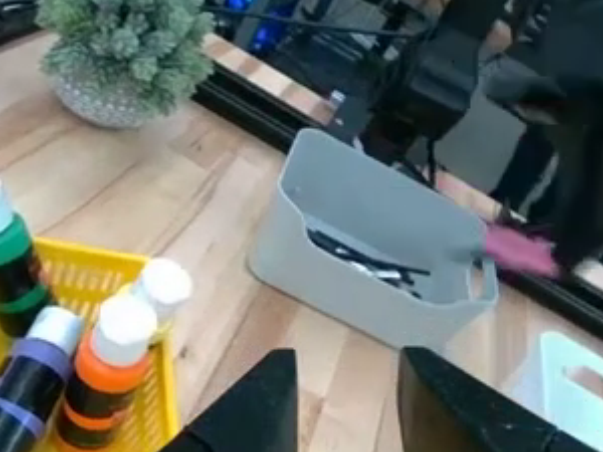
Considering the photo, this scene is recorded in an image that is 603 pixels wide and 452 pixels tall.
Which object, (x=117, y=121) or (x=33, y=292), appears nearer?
(x=33, y=292)

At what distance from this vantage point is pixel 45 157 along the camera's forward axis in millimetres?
524

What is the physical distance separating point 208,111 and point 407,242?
258 mm

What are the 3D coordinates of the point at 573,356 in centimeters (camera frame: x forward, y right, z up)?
(50.7, 21.5, -10.3)

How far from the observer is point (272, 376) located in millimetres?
91

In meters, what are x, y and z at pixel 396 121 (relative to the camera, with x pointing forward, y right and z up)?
(0.664, 0.096, 0.104)

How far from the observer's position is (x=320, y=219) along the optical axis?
2.054 ft

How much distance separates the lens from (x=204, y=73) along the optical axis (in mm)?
560

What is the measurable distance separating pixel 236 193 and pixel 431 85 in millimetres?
209

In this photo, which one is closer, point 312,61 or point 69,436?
point 69,436

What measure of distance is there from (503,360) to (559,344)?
0.104 meters

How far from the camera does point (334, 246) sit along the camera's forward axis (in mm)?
599

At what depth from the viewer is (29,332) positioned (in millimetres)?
338

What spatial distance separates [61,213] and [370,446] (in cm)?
28.1

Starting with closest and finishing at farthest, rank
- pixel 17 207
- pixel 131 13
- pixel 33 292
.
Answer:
pixel 33 292
pixel 17 207
pixel 131 13

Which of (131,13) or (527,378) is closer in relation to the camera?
(527,378)

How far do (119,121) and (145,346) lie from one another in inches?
12.65

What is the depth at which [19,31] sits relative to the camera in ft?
2.082

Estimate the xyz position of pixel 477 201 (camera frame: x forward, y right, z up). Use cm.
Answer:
(84.4, 22.6, 3.0)

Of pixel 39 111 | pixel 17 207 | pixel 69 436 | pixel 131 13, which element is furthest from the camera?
pixel 39 111

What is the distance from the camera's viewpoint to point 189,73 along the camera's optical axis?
547mm

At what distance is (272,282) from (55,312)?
0.210 meters

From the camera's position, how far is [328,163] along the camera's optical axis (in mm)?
602
